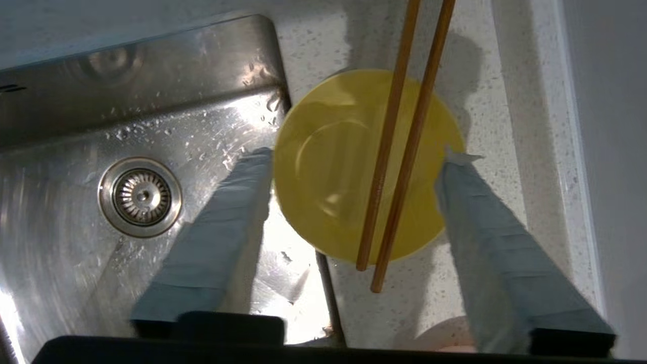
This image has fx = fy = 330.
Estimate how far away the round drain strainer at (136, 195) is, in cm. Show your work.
Physical size ~ 11.9 cm
Opposite edges: (101, 184), (179, 210)
Apparent size = sqrt((179 - 101)**2 + (210 - 184)**2) = 82 px
Depth = focal length * physical size / apparent size = 330 * 11.9 / 82 = 47.9 cm
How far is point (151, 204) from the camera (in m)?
0.480
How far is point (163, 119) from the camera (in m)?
0.464
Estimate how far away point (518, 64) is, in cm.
24.3
